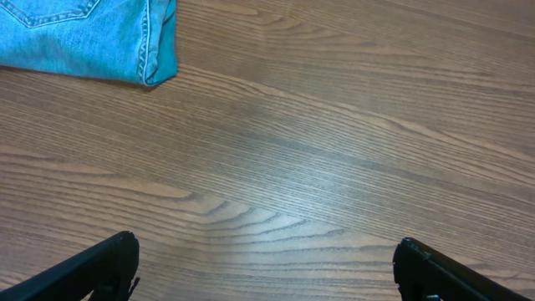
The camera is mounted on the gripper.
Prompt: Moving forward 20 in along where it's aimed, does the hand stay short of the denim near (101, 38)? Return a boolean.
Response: false

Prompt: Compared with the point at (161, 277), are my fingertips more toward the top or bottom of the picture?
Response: top

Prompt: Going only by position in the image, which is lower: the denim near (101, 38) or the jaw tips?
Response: the jaw tips

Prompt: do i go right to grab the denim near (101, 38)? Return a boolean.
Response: false

